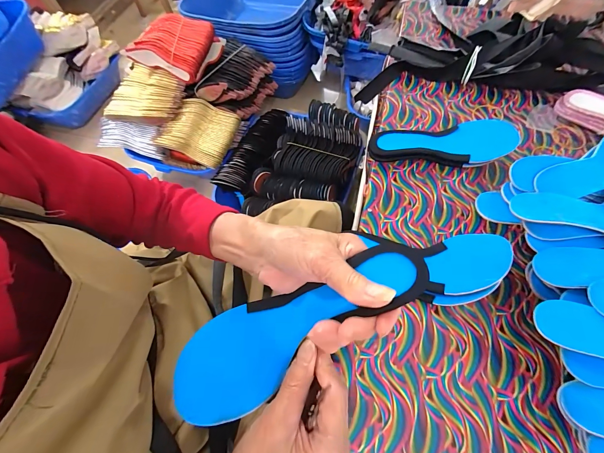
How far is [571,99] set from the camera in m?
0.517

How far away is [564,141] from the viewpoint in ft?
1.665

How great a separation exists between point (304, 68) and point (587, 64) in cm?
115.5

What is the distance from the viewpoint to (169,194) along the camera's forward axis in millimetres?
348

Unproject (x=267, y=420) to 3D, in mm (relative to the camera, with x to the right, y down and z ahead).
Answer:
(-25, 141, 202)

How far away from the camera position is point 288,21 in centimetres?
120.2

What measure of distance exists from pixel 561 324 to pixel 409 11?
2.517 ft

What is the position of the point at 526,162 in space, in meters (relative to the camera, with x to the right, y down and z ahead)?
(0.307, -0.088, 0.381)

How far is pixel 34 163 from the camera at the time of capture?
21.0 centimetres

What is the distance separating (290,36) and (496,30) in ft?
3.047

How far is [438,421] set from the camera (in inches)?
12.54

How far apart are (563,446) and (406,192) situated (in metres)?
0.355

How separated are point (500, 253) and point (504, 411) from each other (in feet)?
0.595

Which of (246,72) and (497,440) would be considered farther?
(246,72)

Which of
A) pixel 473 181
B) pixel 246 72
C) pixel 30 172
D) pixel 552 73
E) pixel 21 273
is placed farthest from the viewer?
pixel 246 72

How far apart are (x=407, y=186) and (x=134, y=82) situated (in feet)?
3.873

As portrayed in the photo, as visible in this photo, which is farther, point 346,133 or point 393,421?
point 346,133

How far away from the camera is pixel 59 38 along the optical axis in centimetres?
150.3

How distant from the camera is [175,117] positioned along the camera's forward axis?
1.097 meters

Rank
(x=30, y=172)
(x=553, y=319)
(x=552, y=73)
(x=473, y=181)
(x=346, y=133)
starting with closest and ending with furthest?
(x=30, y=172) → (x=553, y=319) → (x=473, y=181) → (x=552, y=73) → (x=346, y=133)

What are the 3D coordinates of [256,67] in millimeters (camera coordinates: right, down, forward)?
(-196, -686, 1198)

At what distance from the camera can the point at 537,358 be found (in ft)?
1.130

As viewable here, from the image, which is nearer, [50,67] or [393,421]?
[393,421]
